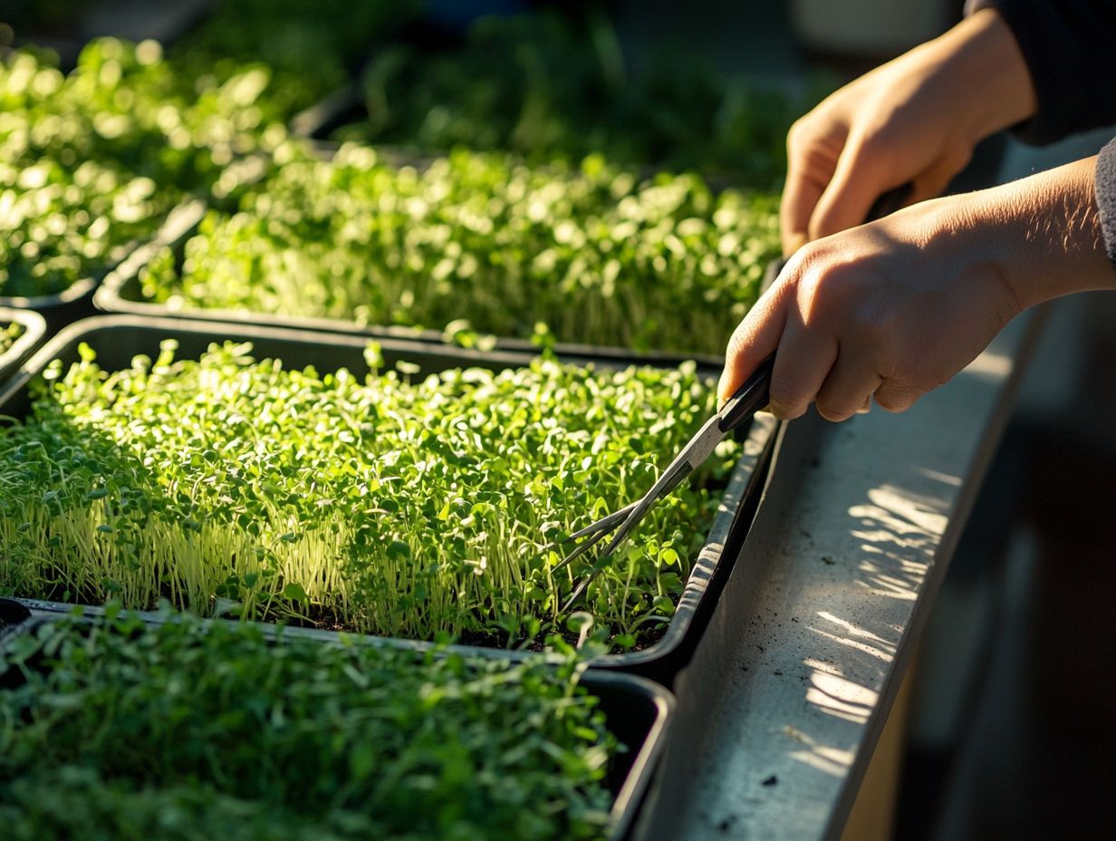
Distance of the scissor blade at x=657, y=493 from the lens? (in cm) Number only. 96.7
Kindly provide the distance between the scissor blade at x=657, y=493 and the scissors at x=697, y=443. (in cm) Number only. 3.4
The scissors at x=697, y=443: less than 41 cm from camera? No
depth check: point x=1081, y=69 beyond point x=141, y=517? Yes
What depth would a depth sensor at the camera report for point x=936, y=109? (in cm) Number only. 114.4
